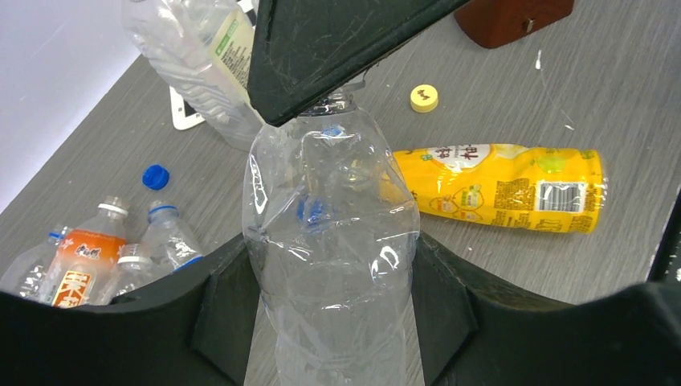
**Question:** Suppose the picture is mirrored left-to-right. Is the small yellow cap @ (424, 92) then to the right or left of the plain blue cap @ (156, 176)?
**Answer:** left

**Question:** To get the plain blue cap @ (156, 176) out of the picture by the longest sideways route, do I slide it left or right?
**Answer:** right

